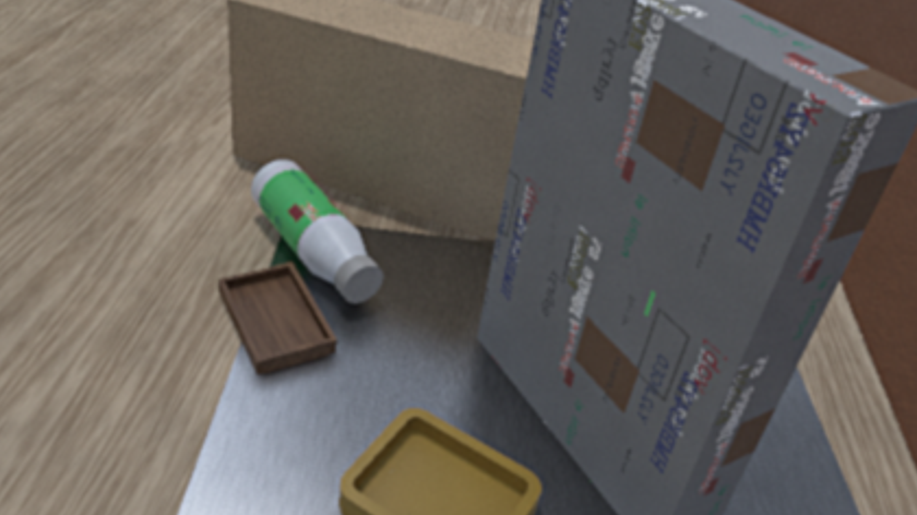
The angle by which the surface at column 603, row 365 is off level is 90°.
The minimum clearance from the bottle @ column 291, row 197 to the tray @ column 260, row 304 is 7 millimetres.
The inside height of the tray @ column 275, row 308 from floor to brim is 8 millimetres.
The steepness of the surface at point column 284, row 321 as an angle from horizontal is 0°.
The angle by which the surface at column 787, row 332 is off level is 90°.
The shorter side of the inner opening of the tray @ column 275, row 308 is 45 millimetres.
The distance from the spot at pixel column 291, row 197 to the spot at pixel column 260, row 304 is 83 millimetres.
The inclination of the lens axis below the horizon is 38°.
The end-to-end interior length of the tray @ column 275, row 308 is 76 millimetres.
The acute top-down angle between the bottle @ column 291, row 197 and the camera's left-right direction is 54°.
